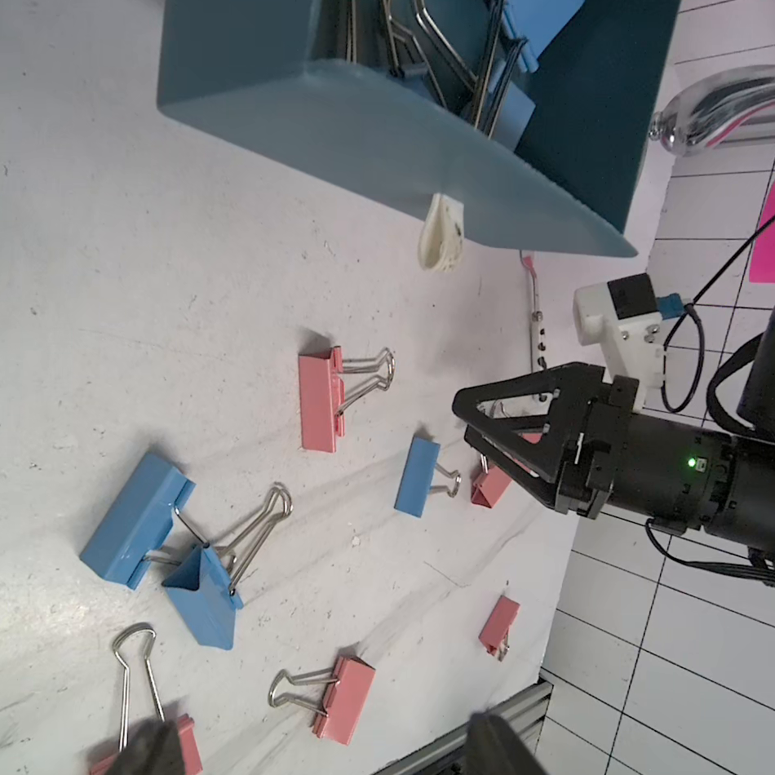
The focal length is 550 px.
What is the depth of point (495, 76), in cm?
21.7
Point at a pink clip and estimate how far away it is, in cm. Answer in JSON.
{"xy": [496, 631], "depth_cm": 55.7}
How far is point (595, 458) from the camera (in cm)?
29.9
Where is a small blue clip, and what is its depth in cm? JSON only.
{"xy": [420, 468], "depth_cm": 40.0}
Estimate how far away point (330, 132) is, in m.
0.132
